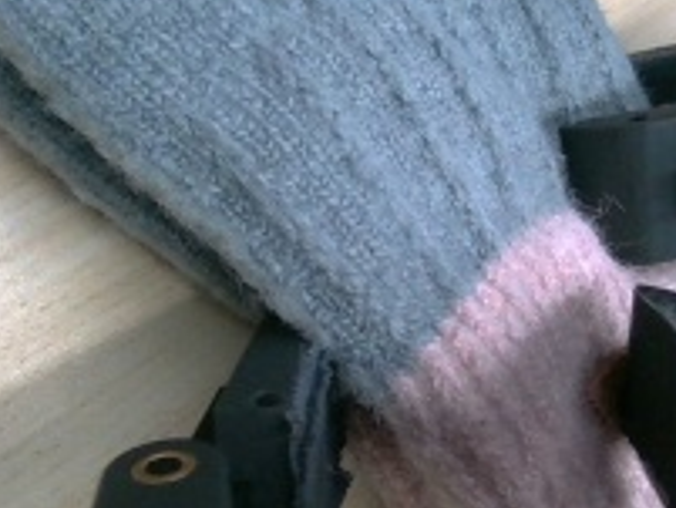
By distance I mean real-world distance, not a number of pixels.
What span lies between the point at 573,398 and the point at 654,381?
1.7 cm

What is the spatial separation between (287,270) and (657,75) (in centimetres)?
9.5

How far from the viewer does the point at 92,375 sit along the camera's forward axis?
94 mm

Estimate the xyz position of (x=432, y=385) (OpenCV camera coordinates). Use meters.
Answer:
(0.013, 0.018, 0.097)

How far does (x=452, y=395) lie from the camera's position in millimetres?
97

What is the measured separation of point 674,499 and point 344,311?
0.046m

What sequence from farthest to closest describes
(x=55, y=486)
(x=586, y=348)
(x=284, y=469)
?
(x=586, y=348) → (x=55, y=486) → (x=284, y=469)

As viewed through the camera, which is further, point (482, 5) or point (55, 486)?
point (482, 5)

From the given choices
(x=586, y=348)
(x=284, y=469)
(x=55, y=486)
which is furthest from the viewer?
(x=586, y=348)

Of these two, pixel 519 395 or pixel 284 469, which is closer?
pixel 284 469

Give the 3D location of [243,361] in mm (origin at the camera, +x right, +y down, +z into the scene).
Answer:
(-9, 11, 77)

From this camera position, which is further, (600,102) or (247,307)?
(600,102)

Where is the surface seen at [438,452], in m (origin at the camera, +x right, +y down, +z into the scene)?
(0.014, 0.026, 0.095)

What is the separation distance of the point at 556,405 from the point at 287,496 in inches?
2.00

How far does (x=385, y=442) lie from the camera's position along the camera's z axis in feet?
0.321

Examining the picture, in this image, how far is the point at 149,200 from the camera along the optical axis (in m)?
0.099

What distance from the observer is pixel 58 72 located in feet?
0.302

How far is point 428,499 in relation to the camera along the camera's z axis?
0.321 feet

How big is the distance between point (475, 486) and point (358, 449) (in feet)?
0.057

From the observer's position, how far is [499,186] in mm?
112

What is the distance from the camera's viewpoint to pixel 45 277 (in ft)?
0.312

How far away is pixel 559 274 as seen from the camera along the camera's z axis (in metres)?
0.112

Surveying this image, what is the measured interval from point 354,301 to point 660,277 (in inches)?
2.30
